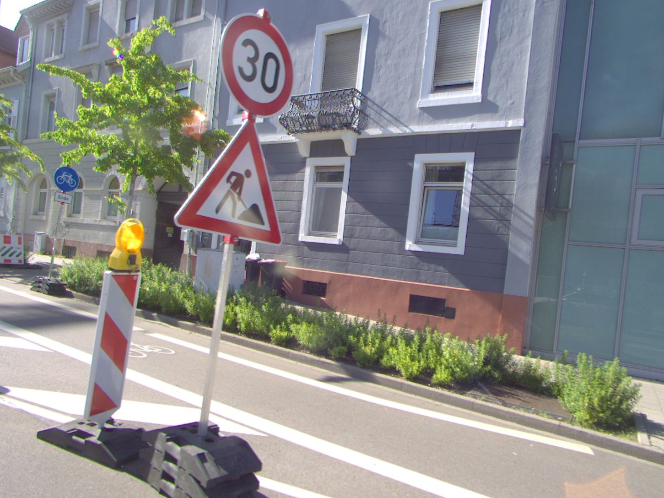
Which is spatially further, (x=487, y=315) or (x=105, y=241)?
(x=105, y=241)

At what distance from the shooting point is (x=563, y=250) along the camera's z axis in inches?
381

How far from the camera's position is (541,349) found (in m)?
9.70

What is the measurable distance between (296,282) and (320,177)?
10.1ft

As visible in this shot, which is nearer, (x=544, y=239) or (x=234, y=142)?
(x=234, y=142)

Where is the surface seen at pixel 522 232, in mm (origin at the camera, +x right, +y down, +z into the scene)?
(4182, -347, 9835)

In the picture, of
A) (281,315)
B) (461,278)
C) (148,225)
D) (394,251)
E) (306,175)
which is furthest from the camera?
(148,225)

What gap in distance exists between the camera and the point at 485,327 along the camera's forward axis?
10.2 metres

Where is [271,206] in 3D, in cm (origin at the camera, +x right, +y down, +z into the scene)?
(-39, -27, 298)

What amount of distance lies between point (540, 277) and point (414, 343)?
14.2 ft

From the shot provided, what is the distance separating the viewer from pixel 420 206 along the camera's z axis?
1139 cm

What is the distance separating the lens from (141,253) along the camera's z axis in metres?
17.3

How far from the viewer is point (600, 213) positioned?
9364mm

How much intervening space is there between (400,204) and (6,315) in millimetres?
8480

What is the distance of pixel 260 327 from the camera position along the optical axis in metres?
8.10

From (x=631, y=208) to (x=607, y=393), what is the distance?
501cm

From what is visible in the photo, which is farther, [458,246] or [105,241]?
[105,241]

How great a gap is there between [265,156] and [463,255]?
27.7 ft

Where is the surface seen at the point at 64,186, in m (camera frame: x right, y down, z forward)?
(-6.34, -1.40, 10.92)

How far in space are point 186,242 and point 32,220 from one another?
37.0 ft

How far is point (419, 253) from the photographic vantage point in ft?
36.6

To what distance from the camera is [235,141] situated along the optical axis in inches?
117

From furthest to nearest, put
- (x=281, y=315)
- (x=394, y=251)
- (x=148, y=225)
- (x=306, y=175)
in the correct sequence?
(x=148, y=225) > (x=306, y=175) > (x=394, y=251) > (x=281, y=315)
